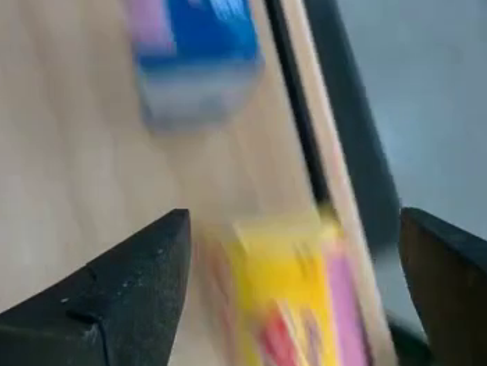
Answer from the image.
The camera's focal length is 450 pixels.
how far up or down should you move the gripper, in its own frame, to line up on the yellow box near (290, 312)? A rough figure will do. Down: 4 cm.
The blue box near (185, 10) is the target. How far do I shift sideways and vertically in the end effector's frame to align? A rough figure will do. Left: 4 cm, then up: 5 cm.
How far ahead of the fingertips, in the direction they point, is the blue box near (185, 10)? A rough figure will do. 6 cm.
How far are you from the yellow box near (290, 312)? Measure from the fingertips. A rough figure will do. 4 cm.
